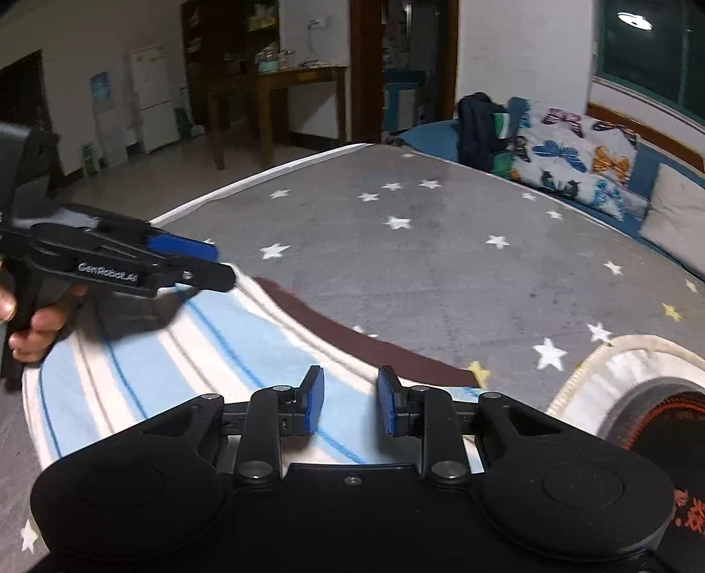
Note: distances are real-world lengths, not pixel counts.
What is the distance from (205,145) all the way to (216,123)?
4.072 feet

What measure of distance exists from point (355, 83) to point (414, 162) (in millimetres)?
2058

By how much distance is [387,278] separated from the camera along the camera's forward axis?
251mm

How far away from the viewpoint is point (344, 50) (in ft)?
6.275

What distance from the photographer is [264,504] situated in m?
0.046

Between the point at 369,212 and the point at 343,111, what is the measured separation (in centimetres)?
230.2

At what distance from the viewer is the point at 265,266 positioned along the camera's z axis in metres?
0.266

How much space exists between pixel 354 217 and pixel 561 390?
245 mm

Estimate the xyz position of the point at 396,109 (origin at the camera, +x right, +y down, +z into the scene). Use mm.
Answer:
(400, -1769, 2782)

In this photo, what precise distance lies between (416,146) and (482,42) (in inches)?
39.39

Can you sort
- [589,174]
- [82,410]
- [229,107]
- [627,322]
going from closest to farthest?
[82,410]
[627,322]
[589,174]
[229,107]

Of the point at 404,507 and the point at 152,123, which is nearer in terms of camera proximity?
the point at 404,507

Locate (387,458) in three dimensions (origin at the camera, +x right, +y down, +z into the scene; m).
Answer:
(0.015, 0.076, 0.139)

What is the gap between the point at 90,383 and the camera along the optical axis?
160 mm

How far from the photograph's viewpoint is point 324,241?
294mm

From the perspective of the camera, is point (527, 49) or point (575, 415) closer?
point (575, 415)

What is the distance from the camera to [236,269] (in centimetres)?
25.2

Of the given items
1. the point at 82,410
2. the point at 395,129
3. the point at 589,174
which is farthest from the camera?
the point at 395,129

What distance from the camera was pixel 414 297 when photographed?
23.4 cm

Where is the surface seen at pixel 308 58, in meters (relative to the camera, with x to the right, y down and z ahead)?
(-0.369, -1.885, 2.128)

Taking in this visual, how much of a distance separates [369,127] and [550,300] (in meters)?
2.475

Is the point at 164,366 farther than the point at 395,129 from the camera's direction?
No

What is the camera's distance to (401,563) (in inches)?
1.38
